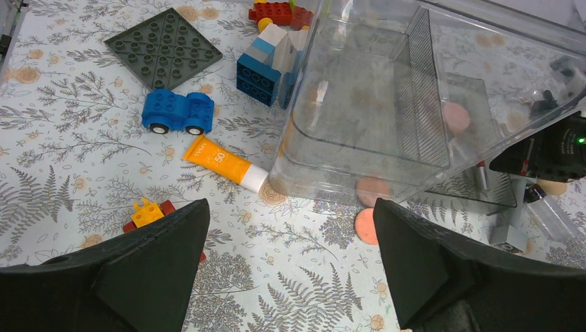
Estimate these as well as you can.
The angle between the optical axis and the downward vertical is 25 degrees.
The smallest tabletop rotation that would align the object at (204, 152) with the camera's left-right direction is 27 degrees.
